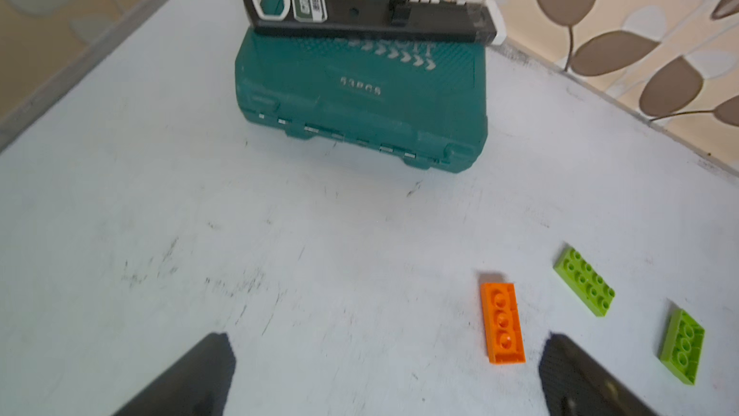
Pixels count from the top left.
1. How far ahead of the fingertips, along the gripper's axis, is the teal tool case seen at (362, 101), in cm? Answer in JSON.
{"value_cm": 23}
2. Estimate the straight-line distance from the gripper tips to the black socket rail seen at (366, 7). (Unit: cm) Answer in JSON.
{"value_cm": 31}
3. aligned with the teal tool case seen at (362, 101) within 1.1 cm? Answer in JSON.
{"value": false}
